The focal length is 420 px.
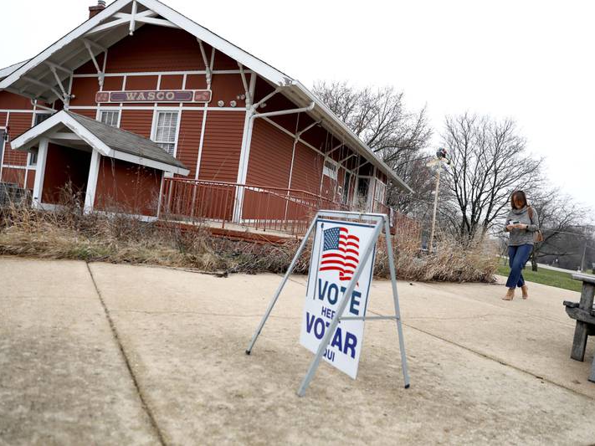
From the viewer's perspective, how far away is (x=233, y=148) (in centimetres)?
1227

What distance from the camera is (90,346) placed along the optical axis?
2.57 meters

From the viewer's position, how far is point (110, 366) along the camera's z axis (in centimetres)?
231

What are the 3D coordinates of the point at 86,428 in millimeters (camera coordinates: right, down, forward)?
(-828, 805, 1679)

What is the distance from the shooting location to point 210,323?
135 inches

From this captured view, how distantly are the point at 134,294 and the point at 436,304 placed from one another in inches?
150

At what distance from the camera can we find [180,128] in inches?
514

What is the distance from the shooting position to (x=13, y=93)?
15503mm

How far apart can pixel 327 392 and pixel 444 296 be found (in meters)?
4.69

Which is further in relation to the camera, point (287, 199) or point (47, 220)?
point (287, 199)

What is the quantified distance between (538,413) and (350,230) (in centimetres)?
144

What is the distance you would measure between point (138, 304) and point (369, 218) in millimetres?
2369

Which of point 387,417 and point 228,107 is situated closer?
point 387,417

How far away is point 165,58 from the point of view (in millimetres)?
13520

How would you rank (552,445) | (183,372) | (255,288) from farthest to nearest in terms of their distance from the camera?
1. (255,288)
2. (183,372)
3. (552,445)

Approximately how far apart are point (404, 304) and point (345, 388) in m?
3.15

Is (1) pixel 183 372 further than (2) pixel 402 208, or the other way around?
(2) pixel 402 208

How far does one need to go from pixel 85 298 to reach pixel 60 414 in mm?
2178

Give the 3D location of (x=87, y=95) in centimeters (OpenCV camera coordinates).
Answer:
(-727, -441, 1481)

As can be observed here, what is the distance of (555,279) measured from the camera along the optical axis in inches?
757

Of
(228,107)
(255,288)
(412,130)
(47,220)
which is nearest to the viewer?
(255,288)

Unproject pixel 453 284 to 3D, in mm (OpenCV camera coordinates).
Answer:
(3156, 1238, 8519)

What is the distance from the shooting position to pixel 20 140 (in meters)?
10.6
